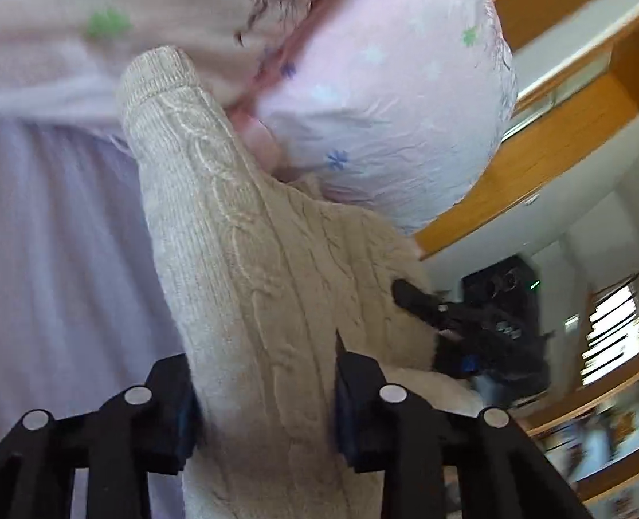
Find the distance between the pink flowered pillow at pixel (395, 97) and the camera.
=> 285 millimeters.
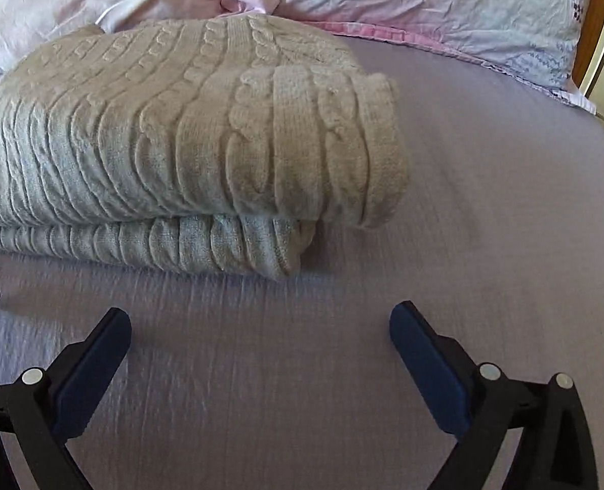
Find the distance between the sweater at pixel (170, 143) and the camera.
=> 75 millimeters.
